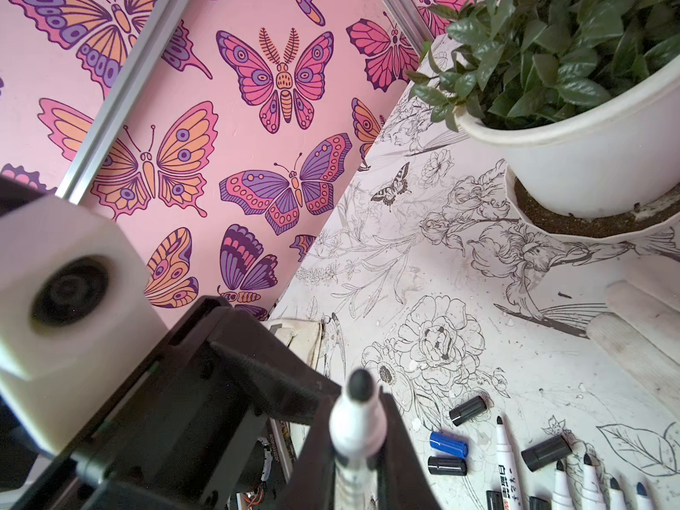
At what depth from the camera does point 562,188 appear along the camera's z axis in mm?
232

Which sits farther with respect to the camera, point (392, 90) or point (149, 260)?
point (392, 90)

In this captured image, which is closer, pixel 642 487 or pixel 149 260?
pixel 642 487

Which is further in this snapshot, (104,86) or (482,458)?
(104,86)

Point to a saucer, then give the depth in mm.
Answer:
(616,230), 237 mm

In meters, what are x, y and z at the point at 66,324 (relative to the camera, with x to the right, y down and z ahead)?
(-0.071, 0.017, 0.079)

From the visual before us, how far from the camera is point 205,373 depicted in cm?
12.6

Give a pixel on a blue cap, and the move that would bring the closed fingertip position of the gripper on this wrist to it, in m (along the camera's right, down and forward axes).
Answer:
[449, 442], offset (0.100, 0.118, 0.177)

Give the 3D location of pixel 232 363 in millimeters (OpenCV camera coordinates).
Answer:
(-45, 43, 125)

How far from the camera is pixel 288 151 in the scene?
23.90 inches

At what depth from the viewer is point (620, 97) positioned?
148mm

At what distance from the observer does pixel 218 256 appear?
63.3 cm

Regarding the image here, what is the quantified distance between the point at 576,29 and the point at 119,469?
0.923 feet

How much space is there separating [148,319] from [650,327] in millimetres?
313

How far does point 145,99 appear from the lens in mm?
484

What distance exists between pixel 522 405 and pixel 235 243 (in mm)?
570

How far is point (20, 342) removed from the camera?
69 millimetres

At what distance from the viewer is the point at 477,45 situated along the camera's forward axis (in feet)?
0.58

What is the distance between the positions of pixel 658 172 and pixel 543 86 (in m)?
0.12
